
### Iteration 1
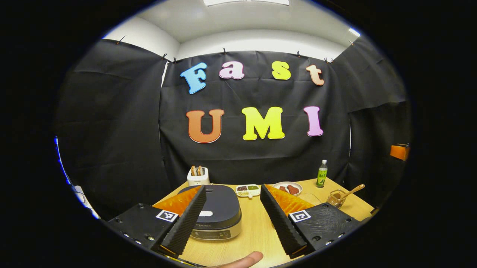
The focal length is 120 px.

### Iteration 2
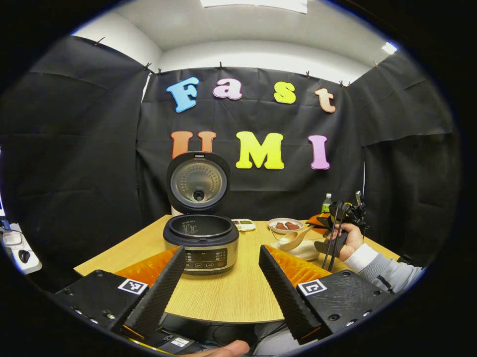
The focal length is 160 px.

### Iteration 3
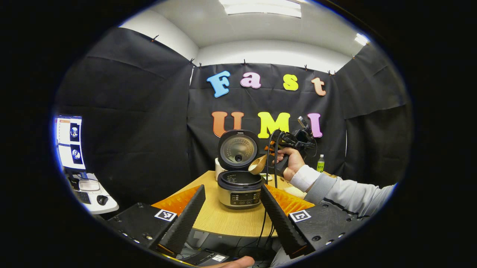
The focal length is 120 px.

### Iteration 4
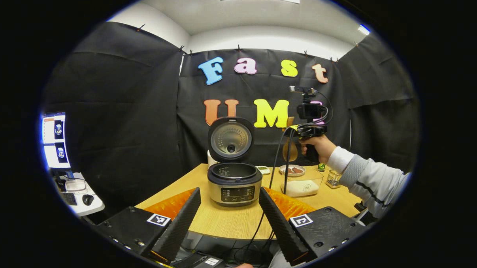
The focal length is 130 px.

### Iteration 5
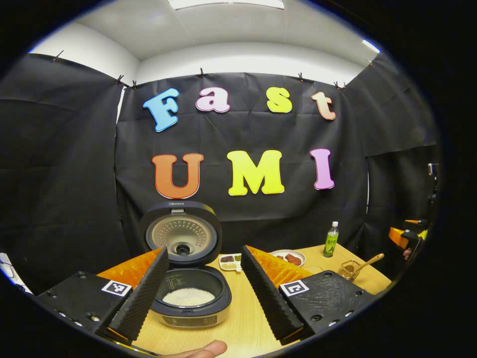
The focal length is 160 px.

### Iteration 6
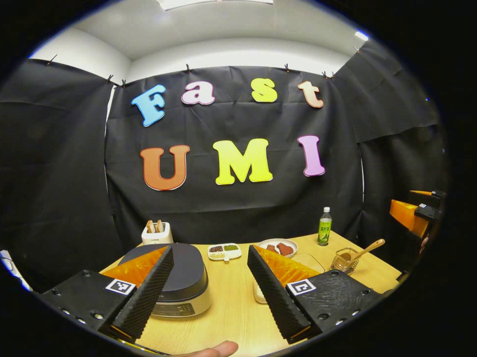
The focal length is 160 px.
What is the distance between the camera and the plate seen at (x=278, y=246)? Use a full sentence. In camera coordinates, the plate seen at (x=278, y=246) has a depth of 64.4 cm.
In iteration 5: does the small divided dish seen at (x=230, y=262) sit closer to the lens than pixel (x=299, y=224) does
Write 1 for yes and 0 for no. 1
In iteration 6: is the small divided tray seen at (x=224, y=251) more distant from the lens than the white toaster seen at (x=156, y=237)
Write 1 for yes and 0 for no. 1
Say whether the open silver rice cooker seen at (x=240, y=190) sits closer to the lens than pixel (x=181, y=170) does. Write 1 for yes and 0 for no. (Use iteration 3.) 1
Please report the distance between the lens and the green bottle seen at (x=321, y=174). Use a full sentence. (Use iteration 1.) The green bottle seen at (x=321, y=174) sits 54.7 cm from the camera.
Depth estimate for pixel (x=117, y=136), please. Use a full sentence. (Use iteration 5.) The camera sees pixel (x=117, y=136) at a depth of 80.3 cm.
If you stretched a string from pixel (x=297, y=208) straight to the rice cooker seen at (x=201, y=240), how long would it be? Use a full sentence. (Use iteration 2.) The estimated distance from the rice cooker seen at (x=201, y=240) to pixel (x=297, y=208) is 89.2 cm.
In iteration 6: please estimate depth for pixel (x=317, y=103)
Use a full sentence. Seen from the camera, pixel (x=317, y=103) lies at a depth of 96.7 cm.
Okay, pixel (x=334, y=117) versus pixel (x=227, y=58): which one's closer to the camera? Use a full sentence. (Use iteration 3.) Looking at pixel (x=334, y=117) and pixel (x=227, y=58), the camera sits closer to pixel (x=334, y=117).
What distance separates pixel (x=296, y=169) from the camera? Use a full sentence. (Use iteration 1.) In camera coordinates, pixel (x=296, y=169) has a depth of 87.1 cm.
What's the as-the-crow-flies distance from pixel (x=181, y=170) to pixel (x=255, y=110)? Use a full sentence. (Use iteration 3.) The 3D distance between pixel (x=181, y=170) and pixel (x=255, y=110) comes to 100.1 cm.
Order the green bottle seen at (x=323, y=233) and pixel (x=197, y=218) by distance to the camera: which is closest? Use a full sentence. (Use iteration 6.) Comparing how far the green bottle seen at (x=323, y=233) and pixel (x=197, y=218) are from the camera, the nearer is the green bottle seen at (x=323, y=233).
